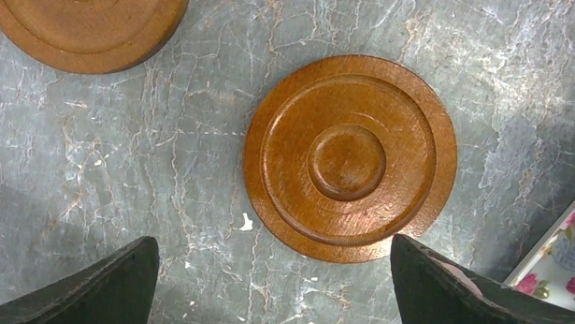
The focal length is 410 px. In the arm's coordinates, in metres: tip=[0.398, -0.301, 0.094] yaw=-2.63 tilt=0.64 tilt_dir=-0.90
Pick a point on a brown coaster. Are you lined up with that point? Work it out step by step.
Brown coaster: pixel (349, 153)
Going straight down, the gripper lands at: (288, 196)
Gap right in the picture ≈ 0.032 m
Gap up in the picture ≈ 0.024 m
Picture right, in the arm's axes = (cos(yaw), sin(yaw)) = (cos(-2.63), sin(-2.63)) = (-0.872, -0.490)
Picture up, in the arm's axes = (-sin(yaw), cos(yaw)) = (0.490, -0.872)
Move = gap right · picture right + gap up · picture up = 0.032 · (-0.872, -0.490) + 0.024 · (0.490, -0.872) = (-0.016, -0.037) m
Goal = tip + move = (0.398, -0.301) + (-0.016, -0.037) = (0.382, -0.338) m
Distance to move = √((-0.016)² + (-0.037)²) = 0.040 m
Lined up (within 0.02 m)? 0.040 ≥ 0.02, so no
